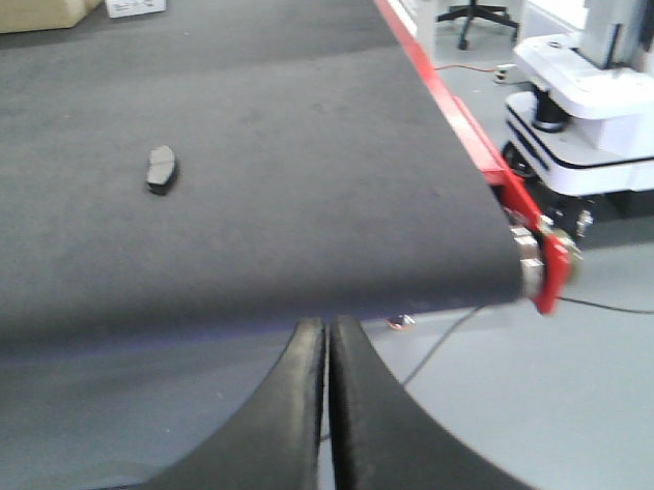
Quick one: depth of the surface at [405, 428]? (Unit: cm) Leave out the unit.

7.4

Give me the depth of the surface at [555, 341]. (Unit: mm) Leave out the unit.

1418

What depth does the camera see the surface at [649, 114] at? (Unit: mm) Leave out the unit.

1412

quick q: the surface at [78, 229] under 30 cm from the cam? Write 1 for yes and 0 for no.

0

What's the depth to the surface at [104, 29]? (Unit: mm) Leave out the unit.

1221

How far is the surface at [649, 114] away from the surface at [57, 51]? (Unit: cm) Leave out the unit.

151.4

